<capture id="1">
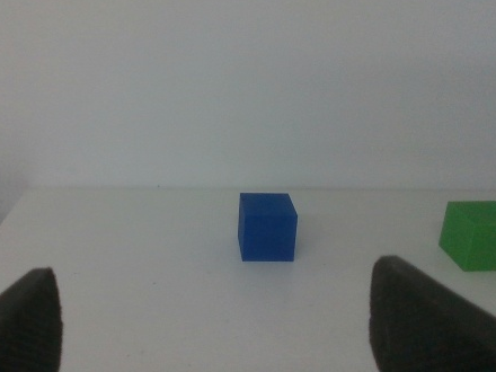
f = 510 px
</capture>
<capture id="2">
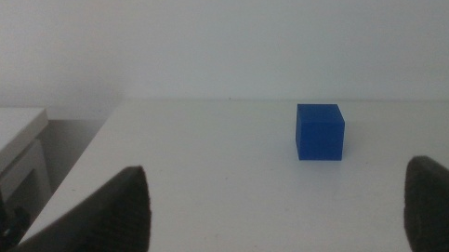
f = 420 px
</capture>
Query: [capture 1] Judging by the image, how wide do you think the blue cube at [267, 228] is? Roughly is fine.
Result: About 6 cm.
